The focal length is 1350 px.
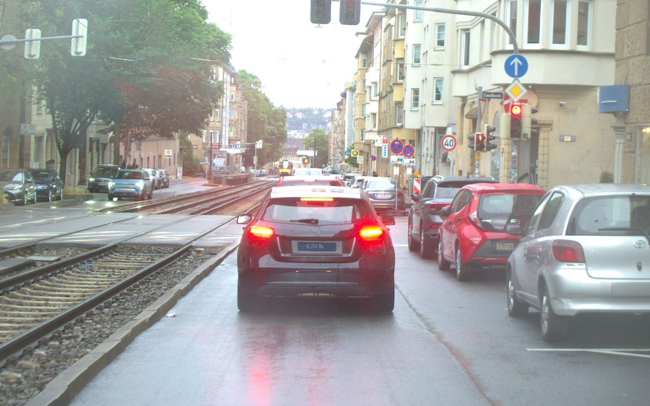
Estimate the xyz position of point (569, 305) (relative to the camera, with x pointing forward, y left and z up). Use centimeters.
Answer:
(1232, -223, -93)

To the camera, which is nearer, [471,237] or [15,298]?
[15,298]

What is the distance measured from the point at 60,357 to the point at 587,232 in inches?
190

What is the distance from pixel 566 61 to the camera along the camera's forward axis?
44.4 m

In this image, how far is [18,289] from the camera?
1773cm

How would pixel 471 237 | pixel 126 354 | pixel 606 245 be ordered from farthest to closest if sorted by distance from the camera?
pixel 471 237 → pixel 606 245 → pixel 126 354

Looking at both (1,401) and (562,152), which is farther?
(562,152)

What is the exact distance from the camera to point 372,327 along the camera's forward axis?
47.0 ft

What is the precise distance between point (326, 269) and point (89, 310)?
264 centimetres

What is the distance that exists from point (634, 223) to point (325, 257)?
356 centimetres

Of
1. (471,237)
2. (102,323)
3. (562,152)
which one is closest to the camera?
(102,323)

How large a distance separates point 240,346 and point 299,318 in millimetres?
2440

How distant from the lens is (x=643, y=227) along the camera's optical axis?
12.6 meters

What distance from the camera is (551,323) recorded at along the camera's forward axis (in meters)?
12.3

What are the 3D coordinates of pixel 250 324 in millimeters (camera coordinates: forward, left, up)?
(14206, 784, -1271)

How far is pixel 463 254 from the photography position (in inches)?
806

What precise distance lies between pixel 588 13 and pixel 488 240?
2635 cm

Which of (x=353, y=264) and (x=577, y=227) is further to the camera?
(x=353, y=264)

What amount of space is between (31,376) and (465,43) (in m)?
58.6

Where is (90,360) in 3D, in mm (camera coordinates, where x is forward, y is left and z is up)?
(10220, 1773, -1184)

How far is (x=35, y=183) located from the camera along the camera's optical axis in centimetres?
5523

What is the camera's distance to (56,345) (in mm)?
12087

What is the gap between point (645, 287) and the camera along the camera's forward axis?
39.9 feet
